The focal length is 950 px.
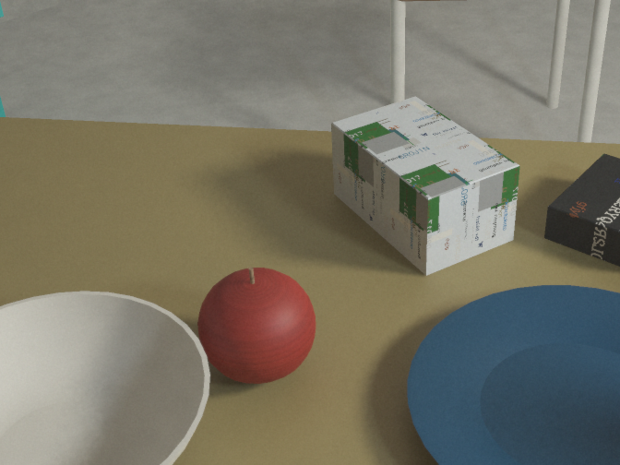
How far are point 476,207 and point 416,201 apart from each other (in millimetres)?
44

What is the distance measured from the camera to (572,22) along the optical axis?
270.3cm

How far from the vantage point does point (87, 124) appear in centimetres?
84.9

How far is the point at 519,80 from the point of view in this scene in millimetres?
2420

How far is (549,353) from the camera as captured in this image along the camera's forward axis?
0.57 m

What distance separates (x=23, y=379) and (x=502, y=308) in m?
0.29

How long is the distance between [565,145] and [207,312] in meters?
0.38

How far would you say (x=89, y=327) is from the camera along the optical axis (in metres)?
0.58

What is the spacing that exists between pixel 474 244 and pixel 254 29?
2219mm

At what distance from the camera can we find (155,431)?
1.739ft

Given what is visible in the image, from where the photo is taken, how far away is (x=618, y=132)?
85.88 inches

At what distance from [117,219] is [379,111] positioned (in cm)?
21.4

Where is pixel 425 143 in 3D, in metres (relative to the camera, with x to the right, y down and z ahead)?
(0.082, -0.063, 0.666)

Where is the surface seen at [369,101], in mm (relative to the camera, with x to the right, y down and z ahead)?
(149, -326, 2364)

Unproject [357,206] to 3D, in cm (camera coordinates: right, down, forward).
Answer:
(3.5, -2.0, 70.4)

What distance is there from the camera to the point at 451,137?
26.41 inches

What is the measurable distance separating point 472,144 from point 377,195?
75mm

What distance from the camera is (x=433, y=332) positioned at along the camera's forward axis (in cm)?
57.4
